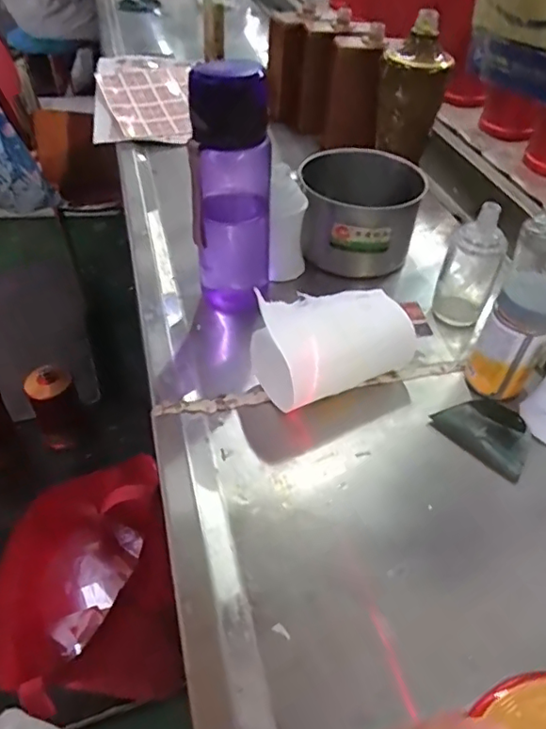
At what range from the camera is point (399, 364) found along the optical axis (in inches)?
20.13

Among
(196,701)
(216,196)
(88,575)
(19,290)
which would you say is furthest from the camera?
(19,290)

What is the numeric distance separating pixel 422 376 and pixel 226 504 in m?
0.223

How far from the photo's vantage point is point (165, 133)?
3.044 feet

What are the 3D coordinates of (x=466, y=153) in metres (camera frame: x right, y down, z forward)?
(0.274, -0.298, 0.800)

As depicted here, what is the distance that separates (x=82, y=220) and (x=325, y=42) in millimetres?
1140

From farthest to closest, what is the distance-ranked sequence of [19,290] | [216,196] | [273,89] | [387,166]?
[19,290] → [273,89] → [387,166] → [216,196]

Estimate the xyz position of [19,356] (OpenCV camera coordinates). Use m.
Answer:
(-0.687, -0.022, 1.542)

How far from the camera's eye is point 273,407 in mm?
500

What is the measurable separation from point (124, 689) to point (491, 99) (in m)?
1.062

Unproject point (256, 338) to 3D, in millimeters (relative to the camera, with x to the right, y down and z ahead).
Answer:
(-14, -23, 499)

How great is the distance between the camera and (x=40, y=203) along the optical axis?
4.009 feet

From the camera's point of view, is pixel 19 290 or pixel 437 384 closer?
pixel 437 384

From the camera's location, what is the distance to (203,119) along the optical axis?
0.467 meters

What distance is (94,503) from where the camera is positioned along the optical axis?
2.465 ft

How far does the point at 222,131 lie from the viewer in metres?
0.454

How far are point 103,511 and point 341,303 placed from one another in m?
0.449

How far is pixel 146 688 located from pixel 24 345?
3.253ft

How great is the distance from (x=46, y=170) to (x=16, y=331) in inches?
17.69

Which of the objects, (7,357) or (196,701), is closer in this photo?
(196,701)

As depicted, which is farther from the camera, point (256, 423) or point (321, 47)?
point (321, 47)

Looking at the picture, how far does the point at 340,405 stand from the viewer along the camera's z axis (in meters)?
0.503

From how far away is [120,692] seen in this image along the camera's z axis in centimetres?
83.6
